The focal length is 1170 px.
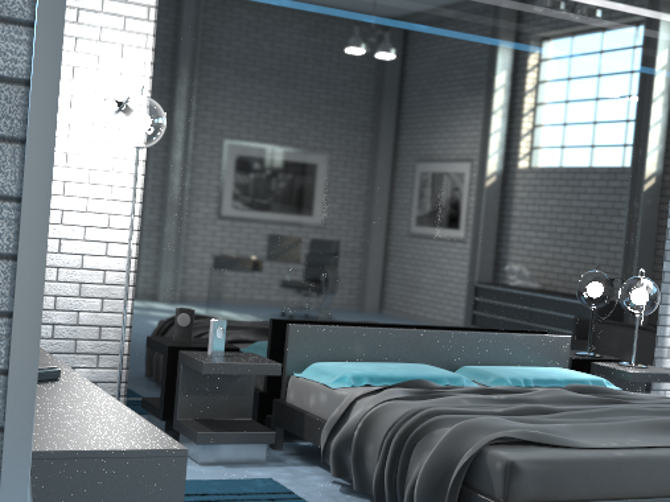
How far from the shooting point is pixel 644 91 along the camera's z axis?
726cm

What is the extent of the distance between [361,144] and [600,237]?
5.69 ft

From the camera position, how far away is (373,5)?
6456 mm

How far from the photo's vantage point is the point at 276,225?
6.30 metres

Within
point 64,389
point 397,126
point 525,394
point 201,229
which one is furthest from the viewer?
point 397,126

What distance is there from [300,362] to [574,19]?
268 cm

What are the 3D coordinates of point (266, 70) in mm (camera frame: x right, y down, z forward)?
(-356, -945, 6224)

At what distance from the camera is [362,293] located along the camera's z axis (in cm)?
654

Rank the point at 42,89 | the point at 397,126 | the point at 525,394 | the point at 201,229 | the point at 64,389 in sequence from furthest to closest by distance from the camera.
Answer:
the point at 397,126 > the point at 201,229 > the point at 525,394 > the point at 64,389 > the point at 42,89

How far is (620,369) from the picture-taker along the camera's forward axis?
6836 millimetres

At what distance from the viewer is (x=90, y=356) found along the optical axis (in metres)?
6.09

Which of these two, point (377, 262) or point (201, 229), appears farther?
point (377, 262)

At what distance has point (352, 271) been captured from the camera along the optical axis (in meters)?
6.50

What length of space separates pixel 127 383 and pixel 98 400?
2.79 meters

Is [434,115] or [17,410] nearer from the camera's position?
[17,410]

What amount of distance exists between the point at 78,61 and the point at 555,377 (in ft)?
9.82

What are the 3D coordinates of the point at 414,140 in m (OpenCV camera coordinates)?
(0.45, -0.62, 6.61)

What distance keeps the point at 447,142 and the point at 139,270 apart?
191cm

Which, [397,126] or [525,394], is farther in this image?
[397,126]

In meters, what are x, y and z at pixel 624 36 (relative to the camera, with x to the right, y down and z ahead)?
(1.79, -1.33, 7.17)

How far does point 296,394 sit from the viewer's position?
6.08 m

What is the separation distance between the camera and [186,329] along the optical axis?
613 centimetres

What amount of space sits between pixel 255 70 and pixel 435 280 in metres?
1.58
